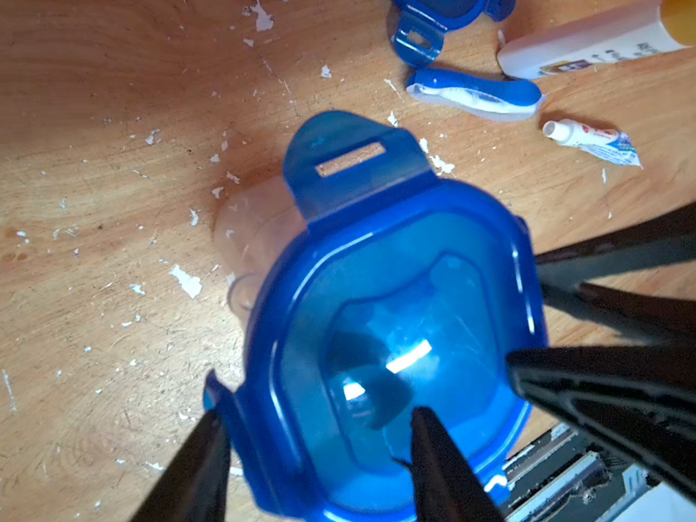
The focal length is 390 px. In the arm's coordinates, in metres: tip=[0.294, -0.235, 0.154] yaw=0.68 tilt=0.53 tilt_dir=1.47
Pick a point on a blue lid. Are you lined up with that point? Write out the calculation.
Blue lid: at (390, 327)
Where the gripper would land: (321, 427)
Gap right in the picture ≈ 0.018 m
Gap up in the picture ≈ 0.022 m
Picture right, in the arm's axes = (cos(yaw), sin(yaw)) = (cos(0.68), sin(0.68)) = (0.778, 0.629)
Picture up, in the arm's axes = (-sin(yaw), cos(yaw)) = (-0.629, 0.778)
Move = gap right * picture right + gap up * picture up = 0.018 * (0.778, 0.629) + 0.022 * (-0.629, 0.778) = (0.000, 0.028) m
Goal = tip + move = (0.294, -0.235) + (0.000, 0.028) = (0.294, -0.207) m
Length of the move = sqrt(0.000^2 + 0.028^2) = 0.028 m
Lined up (within 0.02 m)? 0.028 >= 0.02, so no
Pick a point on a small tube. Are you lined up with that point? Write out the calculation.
Small tube: at (592, 145)
Where the gripper would land: (321, 427)
Gap right in the picture ≈ 0.267 m
Gap up in the picture ≈ 0.069 m
Picture right, in the arm's axes = (cos(yaw), sin(yaw)) = (cos(0.68), sin(0.68)) = (0.778, 0.629)
Picture up, in the arm's axes = (-sin(yaw), cos(yaw)) = (-0.629, 0.778)
Move = gap right * picture right + gap up * picture up = 0.267 * (0.778, 0.629) + 0.069 * (-0.629, 0.778) = (0.164, 0.222) m
Goal = tip + move = (0.294, -0.235) + (0.164, 0.222) = (0.458, -0.013) m
Length of the move = sqrt(0.164^2 + 0.222^2) = 0.276 m
Lined up (within 0.02 m)? 0.276 >= 0.02, so no
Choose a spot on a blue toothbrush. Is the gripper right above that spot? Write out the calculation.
Blue toothbrush: at (477, 93)
Where the gripper would land: (321, 427)
Gap right in the picture ≈ 0.159 m
Gap up in the picture ≈ 0.100 m
Picture right, in the arm's axes = (cos(yaw), sin(yaw)) = (cos(0.68), sin(0.68)) = (0.778, 0.629)
Picture up, in the arm's axes = (-sin(yaw), cos(yaw)) = (-0.629, 0.778)
Move = gap right * picture right + gap up * picture up = 0.159 * (0.778, 0.629) + 0.100 * (-0.629, 0.778) = (0.061, 0.178) m
Goal = tip + move = (0.294, -0.235) + (0.061, 0.178) = (0.355, -0.057) m
Length of the move = sqrt(0.061^2 + 0.178^2) = 0.188 m
Lined up (within 0.02 m)? 0.188 >= 0.02, so no
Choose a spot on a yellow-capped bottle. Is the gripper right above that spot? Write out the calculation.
Yellow-capped bottle: at (622, 27)
Where the gripper would land: (321, 427)
Gap right in the picture ≈ 0.186 m
Gap up in the picture ≈ 0.121 m
Picture right, in the arm's axes = (cos(yaw), sin(yaw)) = (cos(0.68), sin(0.68)) = (0.778, 0.629)
Picture up, in the arm's axes = (-sin(yaw), cos(yaw)) = (-0.629, 0.778)
Move = gap right * picture right + gap up * picture up = 0.186 * (0.778, 0.629) + 0.121 * (-0.629, 0.778) = (0.069, 0.211) m
Goal = tip + move = (0.294, -0.235) + (0.069, 0.211) = (0.363, -0.024) m
Length of the move = sqrt(0.069^2 + 0.211^2) = 0.222 m
Lined up (within 0.02 m)? 0.222 >= 0.02, so no
